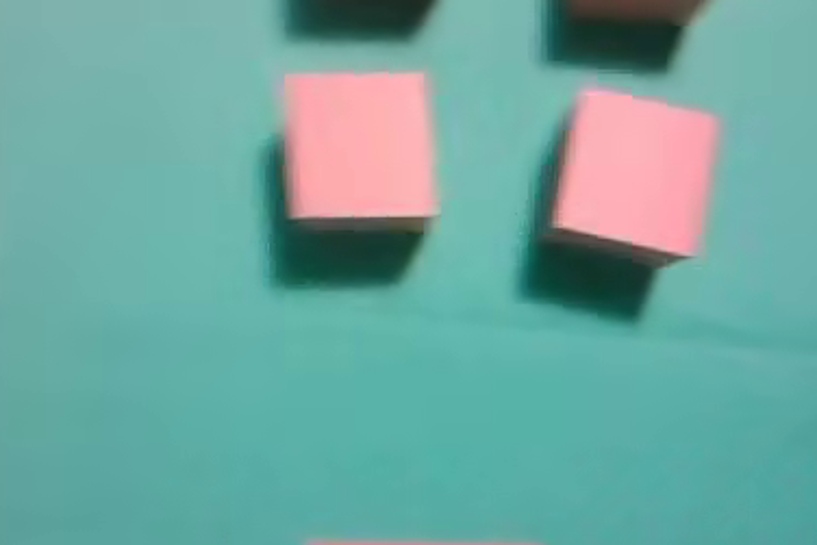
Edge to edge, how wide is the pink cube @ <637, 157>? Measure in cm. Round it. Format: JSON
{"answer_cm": 3}
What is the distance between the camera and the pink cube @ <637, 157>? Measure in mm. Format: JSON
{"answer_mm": 227}
